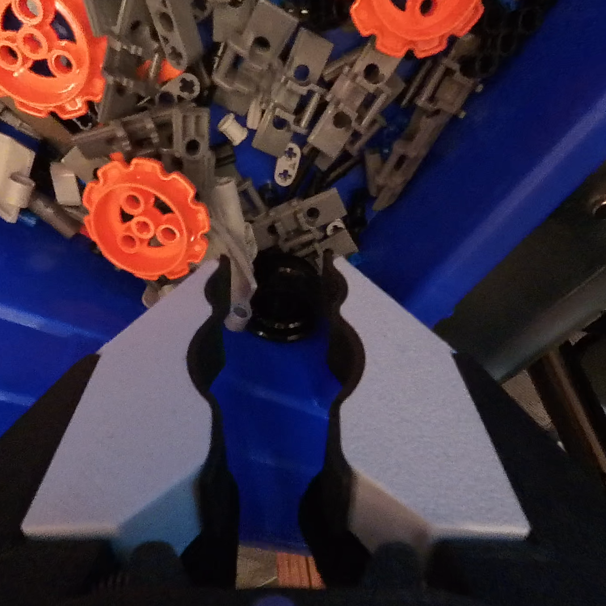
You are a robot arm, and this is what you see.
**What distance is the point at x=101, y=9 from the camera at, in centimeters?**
Depth: 11.7 cm.

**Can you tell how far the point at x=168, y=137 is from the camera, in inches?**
The depth is 5.5 in.

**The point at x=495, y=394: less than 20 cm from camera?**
yes

